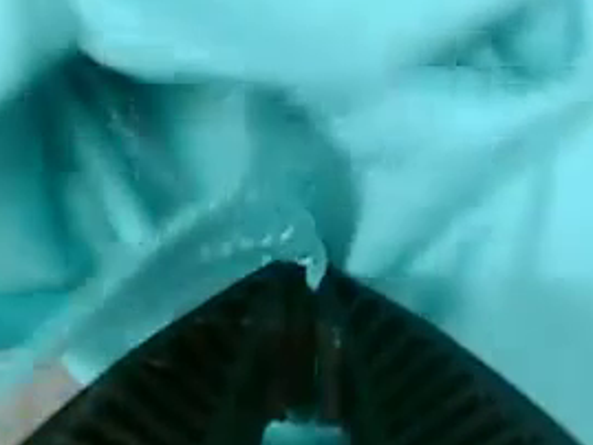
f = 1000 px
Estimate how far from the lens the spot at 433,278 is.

13.2 cm

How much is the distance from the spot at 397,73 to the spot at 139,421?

4.8 cm

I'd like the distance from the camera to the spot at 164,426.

10.4 cm

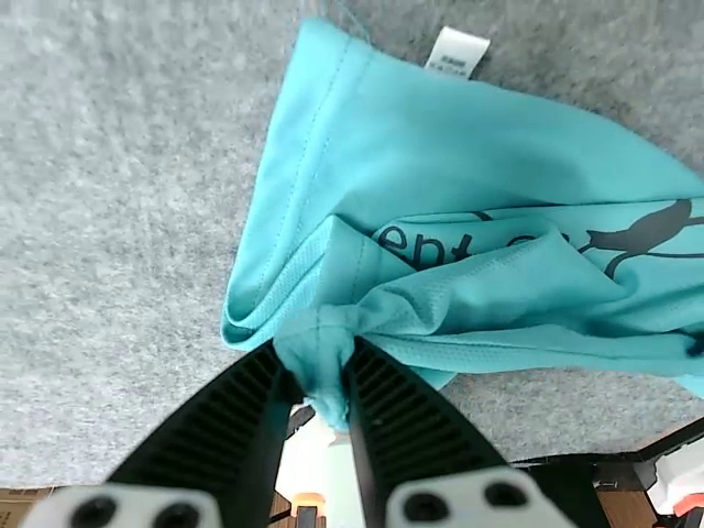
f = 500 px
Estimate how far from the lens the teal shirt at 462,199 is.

16.9 cm

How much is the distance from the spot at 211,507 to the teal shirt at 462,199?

12.7 cm

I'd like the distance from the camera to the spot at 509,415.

25.9 cm

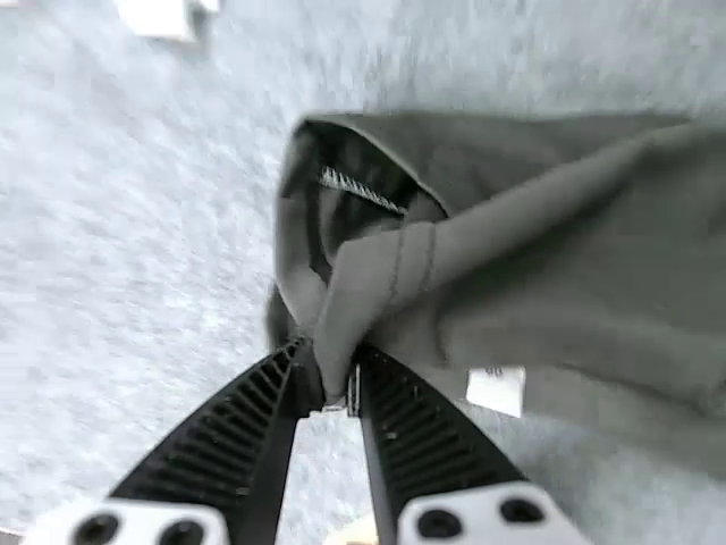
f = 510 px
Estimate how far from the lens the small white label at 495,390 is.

20.7 cm

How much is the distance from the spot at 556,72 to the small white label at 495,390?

13.1 cm

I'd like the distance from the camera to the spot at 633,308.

19.4 cm

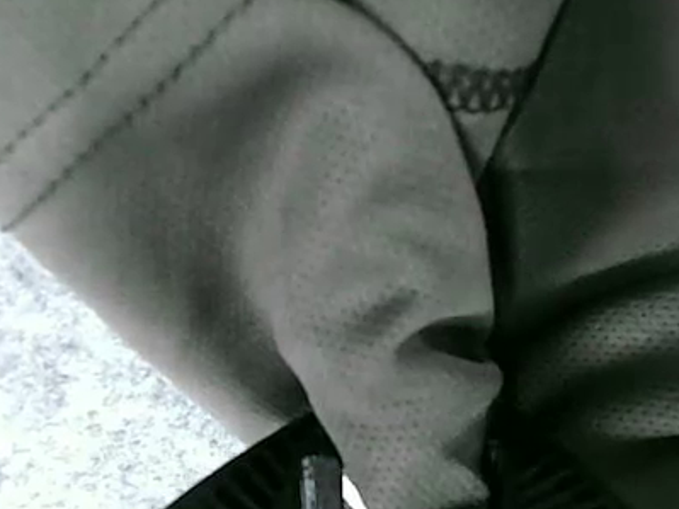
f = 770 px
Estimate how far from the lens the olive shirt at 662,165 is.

12.3 cm

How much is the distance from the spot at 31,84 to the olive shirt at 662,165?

9.3 cm

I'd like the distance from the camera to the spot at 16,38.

9.8 cm

